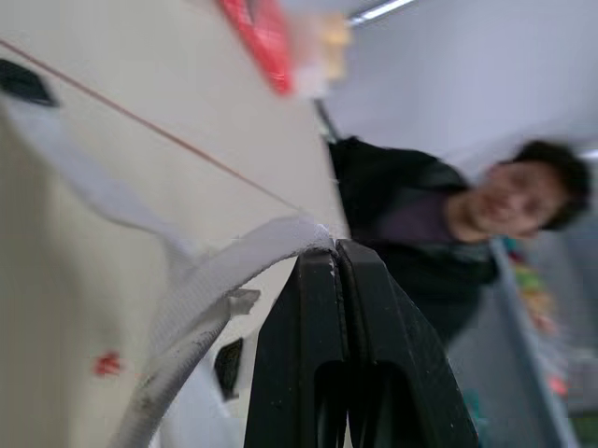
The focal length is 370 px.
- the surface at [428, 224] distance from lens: 88.9 cm
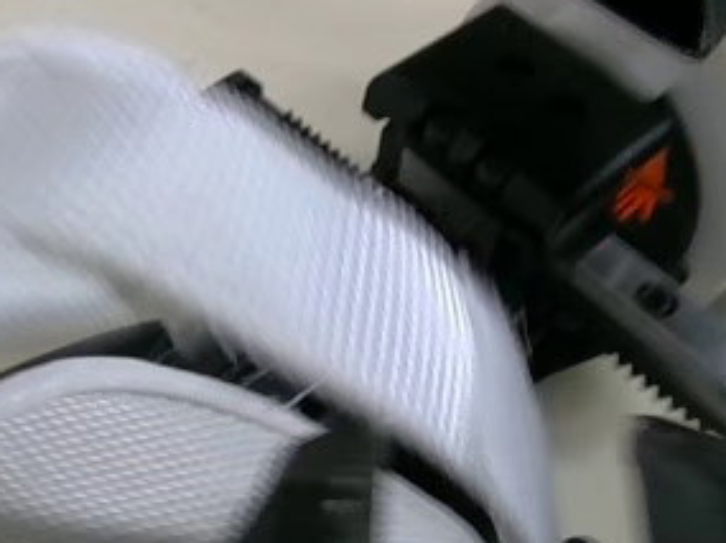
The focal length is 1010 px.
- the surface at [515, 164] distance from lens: 13.6 cm
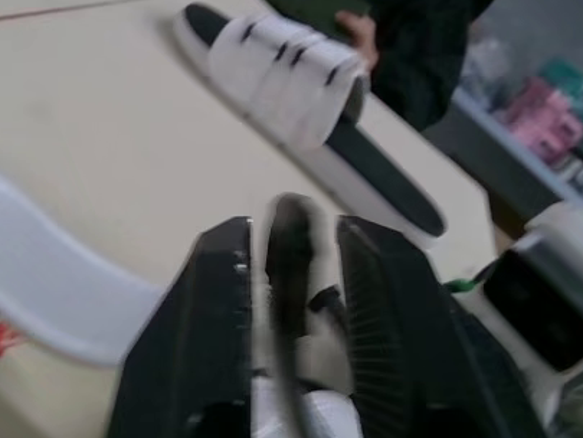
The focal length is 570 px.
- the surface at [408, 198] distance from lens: 43.6 cm
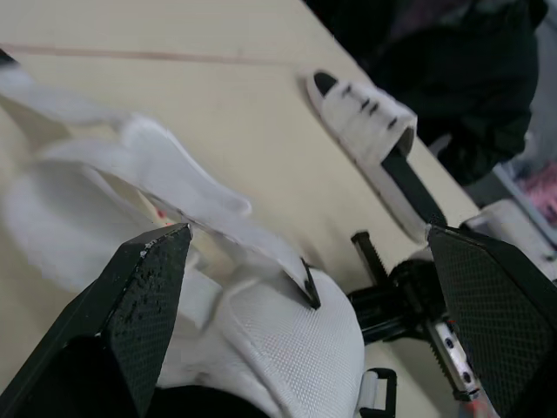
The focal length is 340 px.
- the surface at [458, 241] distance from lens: 8.5 cm
